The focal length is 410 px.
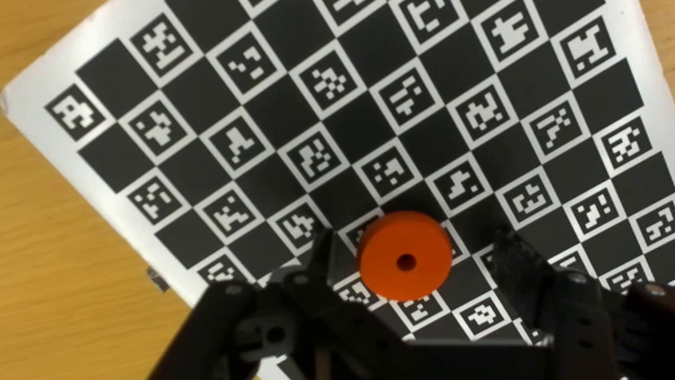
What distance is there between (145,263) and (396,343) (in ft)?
0.46

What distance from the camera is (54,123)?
0.14 meters

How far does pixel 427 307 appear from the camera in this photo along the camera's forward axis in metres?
0.17

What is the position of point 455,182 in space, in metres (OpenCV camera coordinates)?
(0.045, -0.003, 0.154)

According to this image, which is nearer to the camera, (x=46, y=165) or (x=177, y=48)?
(x=177, y=48)

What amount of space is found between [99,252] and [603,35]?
0.714ft

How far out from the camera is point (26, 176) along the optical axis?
0.17 metres

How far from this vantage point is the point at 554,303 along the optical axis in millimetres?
109

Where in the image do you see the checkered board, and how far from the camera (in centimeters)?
(229, 142), 14.7 centimeters

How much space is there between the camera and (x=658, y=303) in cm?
10.7

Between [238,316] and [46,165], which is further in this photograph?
[46,165]

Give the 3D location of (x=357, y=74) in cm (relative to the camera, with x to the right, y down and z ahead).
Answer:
(0.7, -4.0, 14.0)

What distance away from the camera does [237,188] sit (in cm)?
15.3

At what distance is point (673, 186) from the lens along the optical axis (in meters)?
0.16

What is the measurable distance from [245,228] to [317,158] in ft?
0.13

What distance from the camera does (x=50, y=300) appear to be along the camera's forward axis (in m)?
0.20

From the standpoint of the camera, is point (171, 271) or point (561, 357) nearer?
point (561, 357)

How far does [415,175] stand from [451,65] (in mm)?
41
